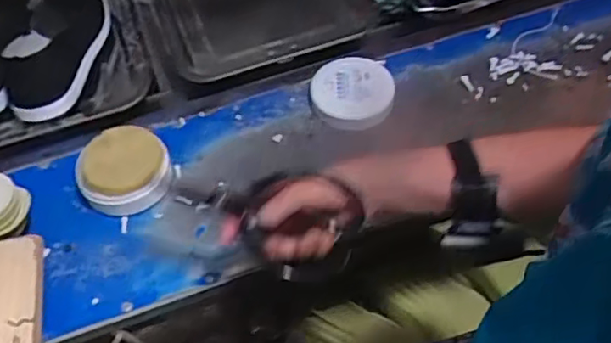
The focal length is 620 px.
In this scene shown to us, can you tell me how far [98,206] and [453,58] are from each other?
48.6cm

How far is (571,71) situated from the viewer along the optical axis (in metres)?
0.775

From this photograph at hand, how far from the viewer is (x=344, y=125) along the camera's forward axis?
757 millimetres

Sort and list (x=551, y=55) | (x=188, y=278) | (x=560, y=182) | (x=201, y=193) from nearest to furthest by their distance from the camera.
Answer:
(x=560, y=182), (x=188, y=278), (x=201, y=193), (x=551, y=55)

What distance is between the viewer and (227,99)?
792mm

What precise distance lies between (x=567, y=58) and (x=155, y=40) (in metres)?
0.530

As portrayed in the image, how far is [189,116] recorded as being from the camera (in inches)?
31.17

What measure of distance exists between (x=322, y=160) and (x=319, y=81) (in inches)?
3.94

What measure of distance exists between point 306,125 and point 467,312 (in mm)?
571

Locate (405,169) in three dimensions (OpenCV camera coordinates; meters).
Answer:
(0.085, -0.002, 0.525)

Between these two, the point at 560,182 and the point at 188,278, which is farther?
the point at 188,278

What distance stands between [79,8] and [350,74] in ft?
1.245

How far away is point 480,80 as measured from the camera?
79.1 cm

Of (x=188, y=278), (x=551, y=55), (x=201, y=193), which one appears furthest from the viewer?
(x=551, y=55)

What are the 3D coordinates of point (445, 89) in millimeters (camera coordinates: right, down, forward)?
(177, -104, 785)

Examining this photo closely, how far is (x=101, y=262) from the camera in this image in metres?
0.669

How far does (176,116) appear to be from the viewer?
2.599ft

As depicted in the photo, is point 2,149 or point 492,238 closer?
point 492,238

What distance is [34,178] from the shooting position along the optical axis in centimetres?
76.2

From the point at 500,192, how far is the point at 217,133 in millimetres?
387

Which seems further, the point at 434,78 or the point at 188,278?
the point at 434,78

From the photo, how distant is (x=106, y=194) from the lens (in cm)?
68.5

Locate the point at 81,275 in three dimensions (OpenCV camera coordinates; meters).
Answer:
(-0.240, 0.111, 0.660)
